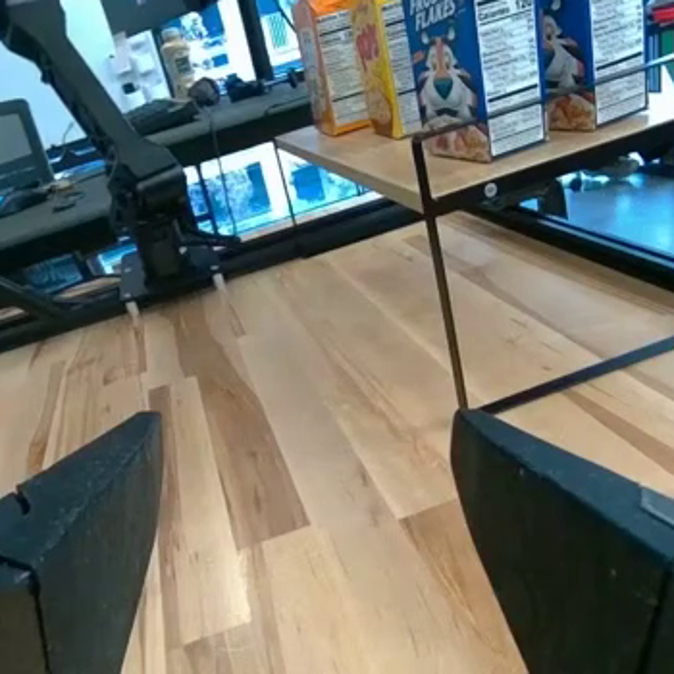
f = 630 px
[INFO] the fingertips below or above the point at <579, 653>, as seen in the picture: Above.
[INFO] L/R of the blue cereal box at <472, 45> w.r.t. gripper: Right.
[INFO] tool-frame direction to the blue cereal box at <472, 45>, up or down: Up.
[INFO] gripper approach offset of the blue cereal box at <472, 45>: 283 millimeters.
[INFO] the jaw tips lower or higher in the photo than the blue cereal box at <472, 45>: Lower.
